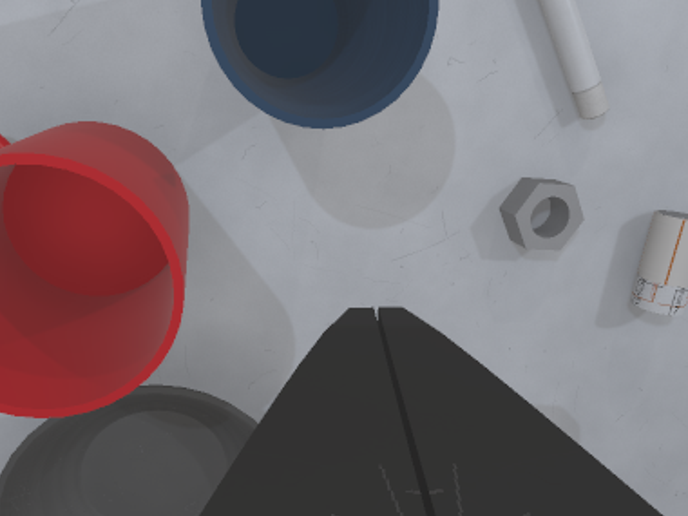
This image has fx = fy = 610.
How far from the nut near (556, 219) is pixel (265, 19) in m? Leave out the unit.
=> 0.168
The bowl near (111, 496) is how far from the battery near (670, 261) in m? Leave out the unit.
=> 0.305
The bowl near (111, 496) vs the mug near (31, 258): how much deeper into the scene is the first in m? Leave out the unit.
=> 0.042
If you measured from the camera, would the cup near (319, 17) or the nut near (556, 219) be closer?
=> cup
